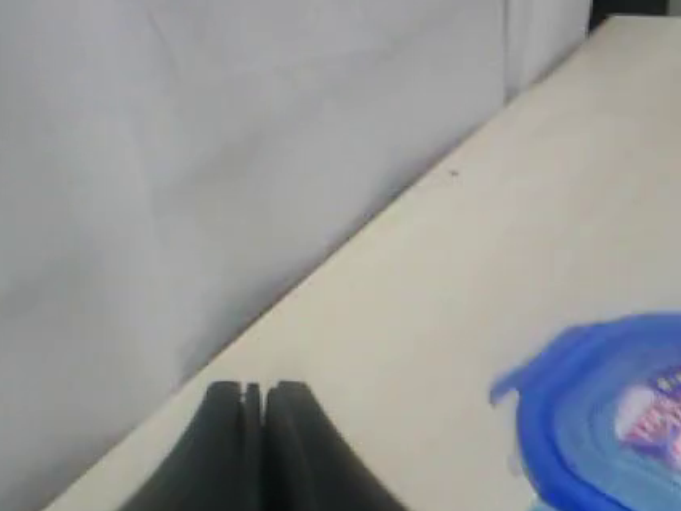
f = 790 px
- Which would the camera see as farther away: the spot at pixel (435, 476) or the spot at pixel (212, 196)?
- the spot at pixel (212, 196)
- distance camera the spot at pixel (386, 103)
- 62.1 cm
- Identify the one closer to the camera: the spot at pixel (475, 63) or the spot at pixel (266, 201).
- the spot at pixel (266, 201)
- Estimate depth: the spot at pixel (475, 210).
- 63.5 cm
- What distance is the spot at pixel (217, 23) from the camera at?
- 45.4 cm
